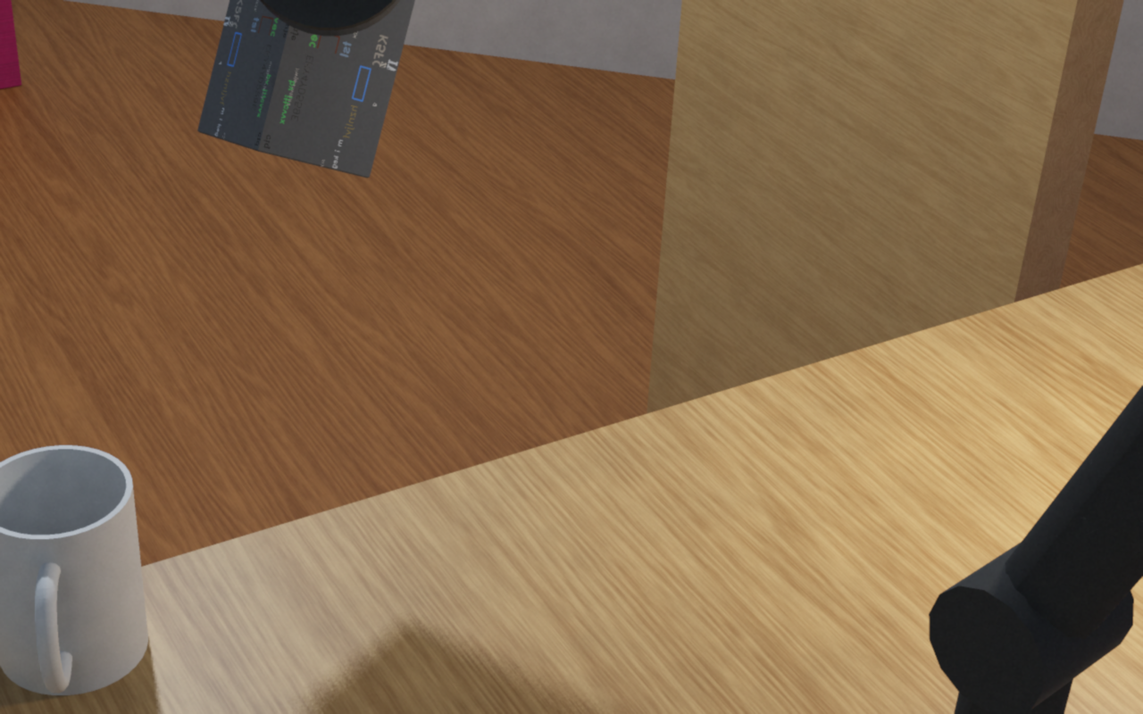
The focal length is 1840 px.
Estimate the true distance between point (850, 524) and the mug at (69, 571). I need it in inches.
17.6
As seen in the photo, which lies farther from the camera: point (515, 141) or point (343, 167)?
point (515, 141)
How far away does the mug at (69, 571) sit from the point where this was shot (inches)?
34.9
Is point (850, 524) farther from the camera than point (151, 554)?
Nope.
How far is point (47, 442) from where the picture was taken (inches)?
105.0
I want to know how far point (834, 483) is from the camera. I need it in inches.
43.7
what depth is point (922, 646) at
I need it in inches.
39.0
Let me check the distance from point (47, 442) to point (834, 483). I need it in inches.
71.2
